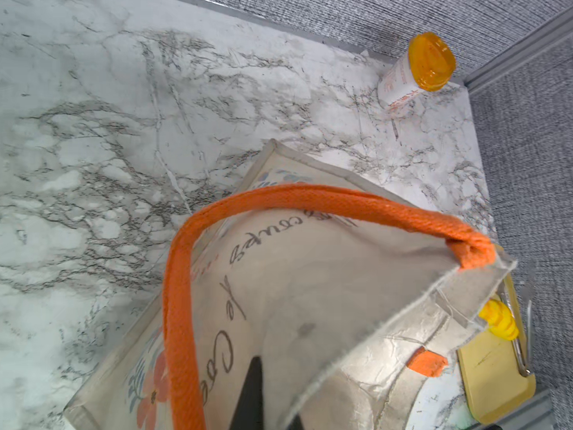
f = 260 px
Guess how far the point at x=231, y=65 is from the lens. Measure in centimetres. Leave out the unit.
41.8
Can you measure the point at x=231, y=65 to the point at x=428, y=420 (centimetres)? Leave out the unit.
65.4
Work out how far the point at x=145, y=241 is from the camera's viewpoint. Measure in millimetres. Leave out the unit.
313
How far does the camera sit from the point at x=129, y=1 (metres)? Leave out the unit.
0.359
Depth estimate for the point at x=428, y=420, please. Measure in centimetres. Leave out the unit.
47.8
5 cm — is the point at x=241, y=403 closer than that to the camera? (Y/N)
N.
